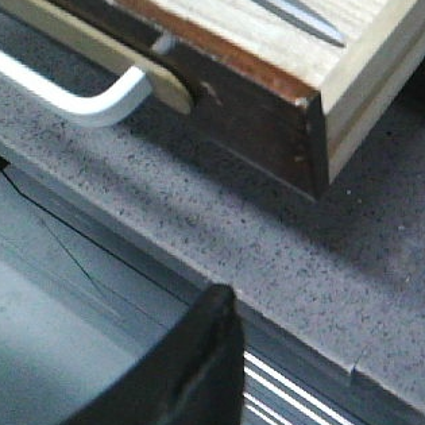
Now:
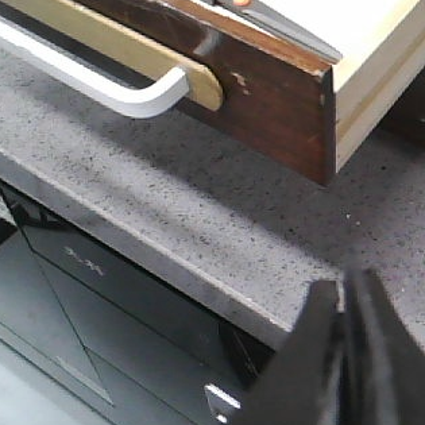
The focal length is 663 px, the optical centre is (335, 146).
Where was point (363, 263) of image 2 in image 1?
[365, 248]
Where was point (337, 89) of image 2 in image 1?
[329, 110]
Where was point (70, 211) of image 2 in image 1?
[44, 181]
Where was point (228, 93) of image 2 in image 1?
[198, 100]
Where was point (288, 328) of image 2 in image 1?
[282, 325]
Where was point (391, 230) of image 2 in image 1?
[397, 209]
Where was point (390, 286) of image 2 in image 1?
[395, 276]
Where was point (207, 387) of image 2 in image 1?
hidden
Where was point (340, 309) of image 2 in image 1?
on the gripper
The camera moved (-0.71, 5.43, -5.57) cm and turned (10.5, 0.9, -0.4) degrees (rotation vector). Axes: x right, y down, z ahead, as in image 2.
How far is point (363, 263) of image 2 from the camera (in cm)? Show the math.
In image 1: (365, 248)
Lens distortion: small
Without the rotation = (365, 248) rotated by (-10.5, -0.9, 0.4) degrees = (355, 378)
Parallax in y = 378 − 263 = 115 px
Pixels from centre = 378 − 146 = 232 px
Depth = (focal length × move down − pixels from centre × move ahead) / parallax = (663 × 5.43 − 232 × (-5.57)) / 115 = (3600.09 − (-1292.24)) / 115 = 4892.33 / 115 = 42.5 cm
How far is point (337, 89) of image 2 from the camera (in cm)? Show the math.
In image 1: (329, 110)
Lens distortion: small
Without the rotation = (329, 110) rotated by (-10.5, -0.9, 0.4) degrees = (318, 232)
Parallax in y = 232 − 89 = 143 px
Pixels from centre = 232 − 146 = 86 px
Depth = (focal length × move down − pixels from centre × move ahead) / parallax = (663 × 5.43 − 86 × (-5.57)) / 143 = (3600.09 − (-479.02)) / 143 = 4079.11 / 143 = 28.5 cm
